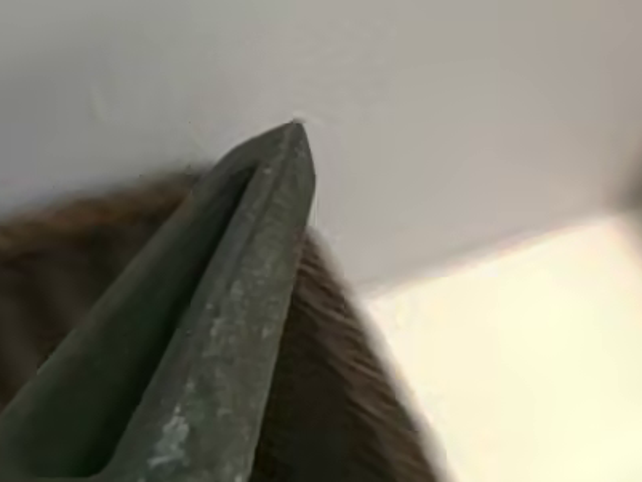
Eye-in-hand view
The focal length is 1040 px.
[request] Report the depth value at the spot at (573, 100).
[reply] 0.457 m.
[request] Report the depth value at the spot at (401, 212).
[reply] 0.469 m.
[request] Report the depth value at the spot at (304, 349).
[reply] 0.375 m.
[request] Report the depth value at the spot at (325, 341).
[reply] 0.357 m.
